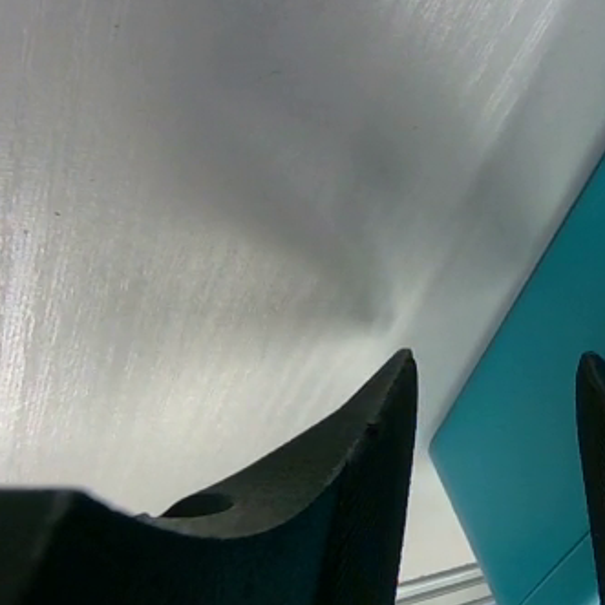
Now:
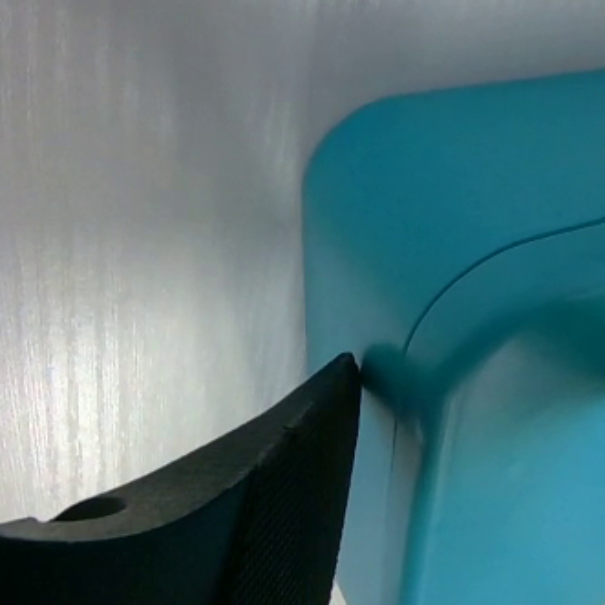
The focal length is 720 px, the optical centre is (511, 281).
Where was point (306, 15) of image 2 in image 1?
out of view
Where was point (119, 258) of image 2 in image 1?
out of view
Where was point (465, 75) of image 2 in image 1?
out of view
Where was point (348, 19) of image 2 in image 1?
out of view
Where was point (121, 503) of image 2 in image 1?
on the gripper
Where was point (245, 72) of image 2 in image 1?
out of view
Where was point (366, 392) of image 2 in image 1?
on the gripper
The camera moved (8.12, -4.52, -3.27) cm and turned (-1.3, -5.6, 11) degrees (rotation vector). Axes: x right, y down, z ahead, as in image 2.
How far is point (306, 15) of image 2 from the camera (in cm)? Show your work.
Same point in image 1: out of view, so can't triangulate
Depth by eye ≈ 13.0 cm
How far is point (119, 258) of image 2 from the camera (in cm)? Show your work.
Same point in image 1: out of view, so can't triangulate
Depth by eye ≈ 14.1 cm
